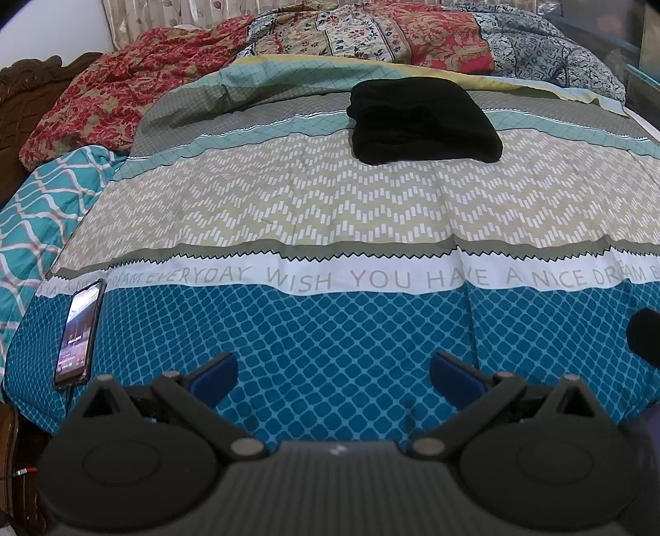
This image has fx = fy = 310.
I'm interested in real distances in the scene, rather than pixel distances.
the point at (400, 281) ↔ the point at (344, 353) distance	8.5 cm
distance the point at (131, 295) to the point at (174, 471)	34.4 cm
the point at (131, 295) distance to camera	30.8 cm
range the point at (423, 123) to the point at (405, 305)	26.7 cm
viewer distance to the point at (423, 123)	36.5 cm
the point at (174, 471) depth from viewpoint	4.3 cm
